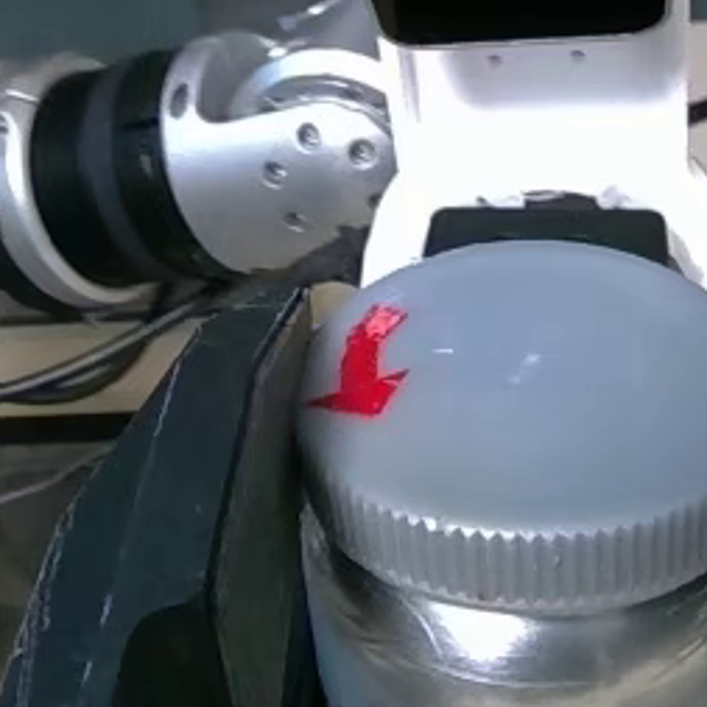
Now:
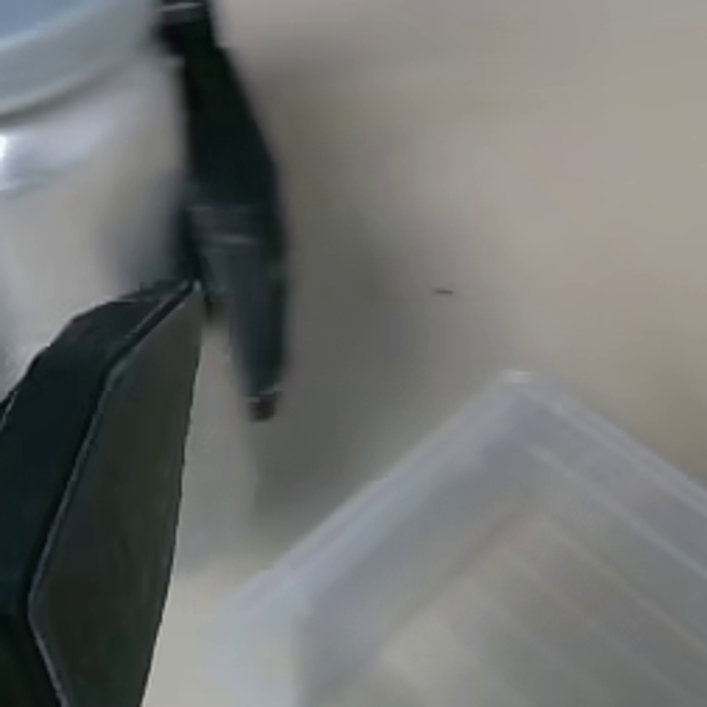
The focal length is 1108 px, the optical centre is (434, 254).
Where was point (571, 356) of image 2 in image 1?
out of view
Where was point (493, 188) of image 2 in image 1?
out of view
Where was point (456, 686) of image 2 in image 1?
out of view
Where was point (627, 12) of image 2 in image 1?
out of view
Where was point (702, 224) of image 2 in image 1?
out of view
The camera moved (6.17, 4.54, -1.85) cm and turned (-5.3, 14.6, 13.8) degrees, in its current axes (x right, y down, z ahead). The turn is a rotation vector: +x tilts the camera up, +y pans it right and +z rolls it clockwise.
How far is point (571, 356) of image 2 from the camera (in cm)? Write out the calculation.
In image 1: out of view, so can't triangulate
Depth ~ 33.2 cm
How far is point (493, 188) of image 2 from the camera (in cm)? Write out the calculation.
In image 1: out of view, so can't triangulate
Depth ~ 39.8 cm
